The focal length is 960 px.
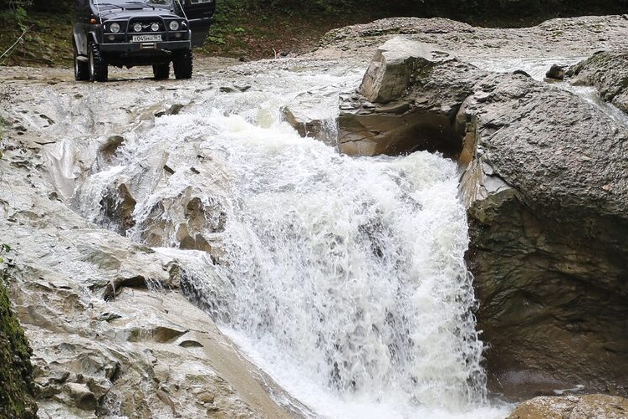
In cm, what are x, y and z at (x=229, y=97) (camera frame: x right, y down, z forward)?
(-127, -171, 1477)

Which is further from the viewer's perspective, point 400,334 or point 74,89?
point 74,89

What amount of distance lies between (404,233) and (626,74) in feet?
14.3

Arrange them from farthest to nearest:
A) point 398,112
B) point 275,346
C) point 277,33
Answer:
point 277,33, point 398,112, point 275,346

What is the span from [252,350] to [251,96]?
5.13m

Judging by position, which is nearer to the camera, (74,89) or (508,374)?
(508,374)

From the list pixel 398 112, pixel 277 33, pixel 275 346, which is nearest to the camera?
pixel 275 346

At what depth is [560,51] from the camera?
1854cm

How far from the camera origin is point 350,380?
11.1m

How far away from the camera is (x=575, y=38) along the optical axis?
2008 centimetres

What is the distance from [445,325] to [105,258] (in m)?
4.05

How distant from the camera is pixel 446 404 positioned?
11.2m

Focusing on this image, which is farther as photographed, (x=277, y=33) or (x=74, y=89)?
(x=277, y=33)

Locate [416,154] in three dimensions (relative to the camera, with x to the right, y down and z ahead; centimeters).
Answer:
(144, -77, 1337)

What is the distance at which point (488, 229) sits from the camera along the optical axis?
11616 mm

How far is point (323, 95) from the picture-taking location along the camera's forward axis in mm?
14658

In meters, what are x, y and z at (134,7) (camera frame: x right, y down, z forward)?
(-2.86, -3.23, 15.55)

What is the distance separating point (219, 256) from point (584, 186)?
14.2ft

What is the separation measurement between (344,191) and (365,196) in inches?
11.6

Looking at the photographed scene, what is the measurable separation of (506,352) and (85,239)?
514 centimetres

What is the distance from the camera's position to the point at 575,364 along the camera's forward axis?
1170 cm

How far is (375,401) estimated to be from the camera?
11009mm

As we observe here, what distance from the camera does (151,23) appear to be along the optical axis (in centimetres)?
1546
